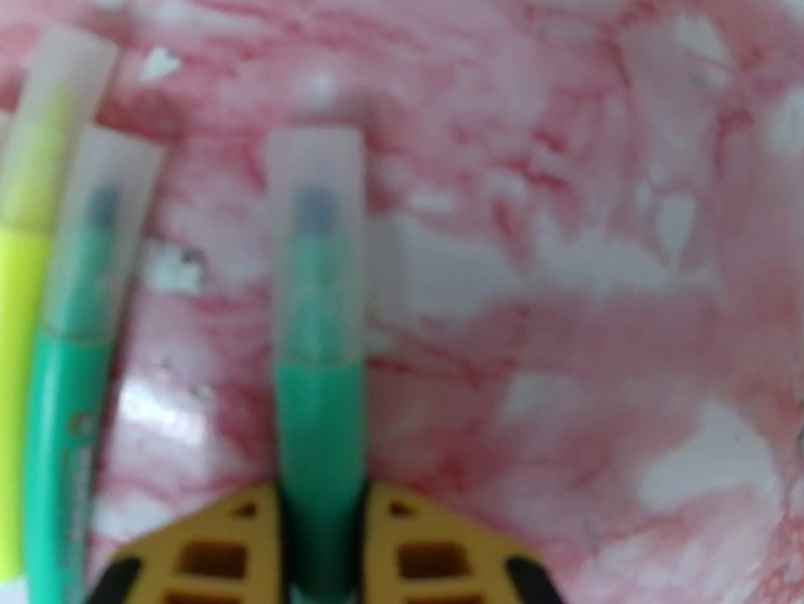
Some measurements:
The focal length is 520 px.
[request] Measure the width of the green pen from the image.
[reply] 0.6 inches
[request] Not the pixel distance, the real one: how far is the green pen seen at (318,419) from the pink marbled table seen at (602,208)?
[reply] 2.5 inches
[request] Report the depth value at the pink marbled table.
[reply] 3.4 inches
[request] If I'm looking through this camera, how far away is the green pen?
[reply] 3.0 inches
